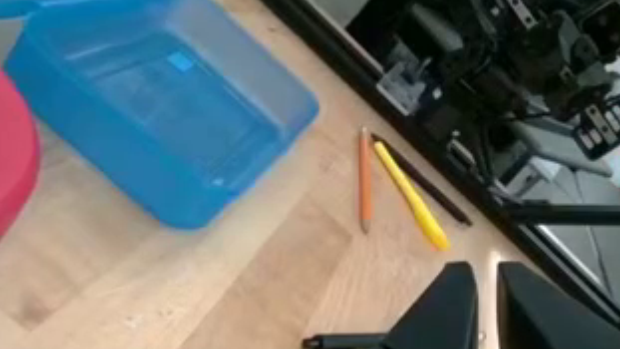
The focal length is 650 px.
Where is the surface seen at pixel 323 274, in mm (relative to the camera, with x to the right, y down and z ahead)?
(10, 65, 424)

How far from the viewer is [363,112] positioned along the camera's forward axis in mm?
705

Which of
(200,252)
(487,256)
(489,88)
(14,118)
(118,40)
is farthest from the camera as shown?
(489,88)

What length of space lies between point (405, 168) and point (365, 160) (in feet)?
0.253

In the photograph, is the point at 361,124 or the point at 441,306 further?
the point at 361,124

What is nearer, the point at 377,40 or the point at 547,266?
the point at 547,266

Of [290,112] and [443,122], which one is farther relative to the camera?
[443,122]

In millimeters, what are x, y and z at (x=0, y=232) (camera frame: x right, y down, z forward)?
(-117, 22, 272)

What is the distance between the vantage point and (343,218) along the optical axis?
1.636 feet

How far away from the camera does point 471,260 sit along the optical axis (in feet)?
2.013

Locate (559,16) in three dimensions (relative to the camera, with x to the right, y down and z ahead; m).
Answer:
(0.222, -0.141, 0.547)

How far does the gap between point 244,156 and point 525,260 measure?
423mm

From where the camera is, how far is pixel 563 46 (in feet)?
1.714

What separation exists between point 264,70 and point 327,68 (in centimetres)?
21.9

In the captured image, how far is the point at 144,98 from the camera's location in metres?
0.415

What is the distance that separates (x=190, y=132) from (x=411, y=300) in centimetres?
19.9

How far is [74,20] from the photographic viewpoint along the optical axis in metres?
0.382

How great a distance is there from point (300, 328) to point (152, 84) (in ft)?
0.603

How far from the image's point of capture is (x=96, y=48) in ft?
1.375

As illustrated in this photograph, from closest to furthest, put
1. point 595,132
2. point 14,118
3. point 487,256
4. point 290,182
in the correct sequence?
1. point 14,118
2. point 290,182
3. point 595,132
4. point 487,256

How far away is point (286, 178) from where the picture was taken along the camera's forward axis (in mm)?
485

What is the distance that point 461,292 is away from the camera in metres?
0.090

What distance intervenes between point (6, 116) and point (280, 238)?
17.8 cm
